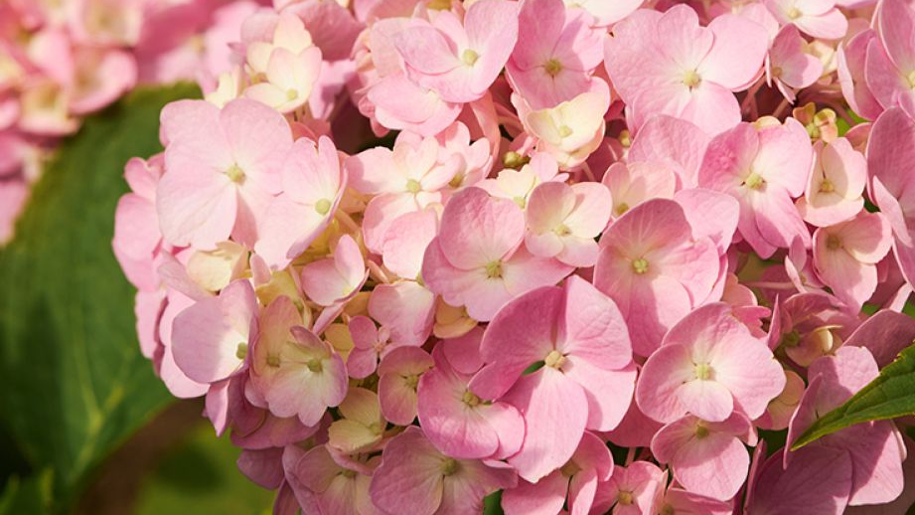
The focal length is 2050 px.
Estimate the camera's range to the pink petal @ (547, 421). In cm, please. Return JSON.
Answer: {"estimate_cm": 36.1}
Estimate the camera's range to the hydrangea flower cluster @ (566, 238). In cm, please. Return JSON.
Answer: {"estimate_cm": 36.3}
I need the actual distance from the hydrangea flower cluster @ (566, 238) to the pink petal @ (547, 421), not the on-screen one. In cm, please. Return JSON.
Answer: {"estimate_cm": 3.2}
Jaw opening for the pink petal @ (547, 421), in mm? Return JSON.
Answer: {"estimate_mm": 19}
